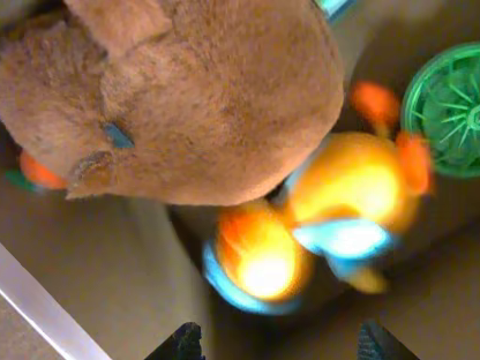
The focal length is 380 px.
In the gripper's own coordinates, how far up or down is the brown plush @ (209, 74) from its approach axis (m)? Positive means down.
-0.059

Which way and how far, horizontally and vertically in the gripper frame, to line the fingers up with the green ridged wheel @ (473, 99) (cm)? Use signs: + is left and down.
[-7.6, -4.6]

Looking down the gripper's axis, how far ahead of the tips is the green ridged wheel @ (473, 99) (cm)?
8.1

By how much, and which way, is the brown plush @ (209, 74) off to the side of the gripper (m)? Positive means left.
0.021

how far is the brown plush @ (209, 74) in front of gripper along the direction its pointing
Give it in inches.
1.8

